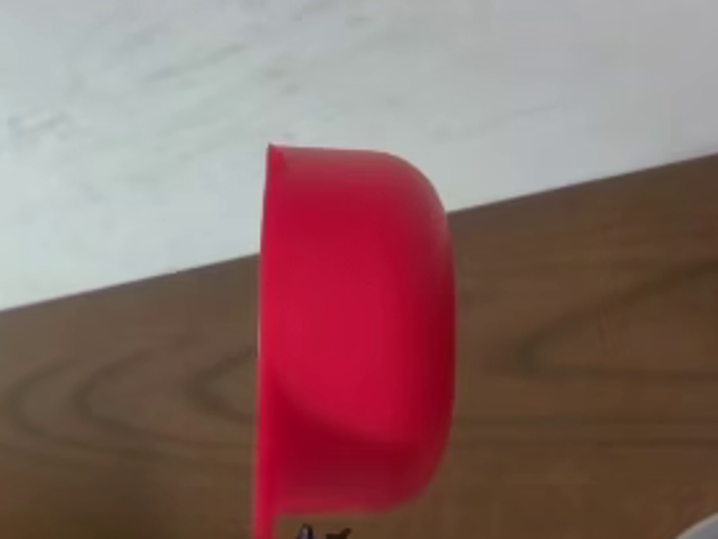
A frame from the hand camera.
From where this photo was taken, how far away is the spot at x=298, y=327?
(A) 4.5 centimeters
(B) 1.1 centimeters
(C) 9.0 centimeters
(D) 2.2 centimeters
(C) 9.0 centimeters
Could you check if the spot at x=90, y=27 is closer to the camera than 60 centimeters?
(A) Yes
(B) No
(A) Yes
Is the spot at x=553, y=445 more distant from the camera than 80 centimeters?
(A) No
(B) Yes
(A) No
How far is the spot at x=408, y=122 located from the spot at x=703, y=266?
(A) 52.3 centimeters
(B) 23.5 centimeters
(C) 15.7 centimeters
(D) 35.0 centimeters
(C) 15.7 centimeters
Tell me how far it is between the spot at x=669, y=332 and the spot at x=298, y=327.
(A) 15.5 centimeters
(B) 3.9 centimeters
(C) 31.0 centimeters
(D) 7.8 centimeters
(C) 31.0 centimeters
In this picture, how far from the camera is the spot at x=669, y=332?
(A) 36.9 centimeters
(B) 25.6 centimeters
(A) 36.9 centimeters
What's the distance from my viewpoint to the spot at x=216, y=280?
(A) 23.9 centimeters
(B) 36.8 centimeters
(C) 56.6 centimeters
(C) 56.6 centimeters
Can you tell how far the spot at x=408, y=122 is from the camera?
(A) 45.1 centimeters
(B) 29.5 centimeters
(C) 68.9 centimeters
(A) 45.1 centimeters
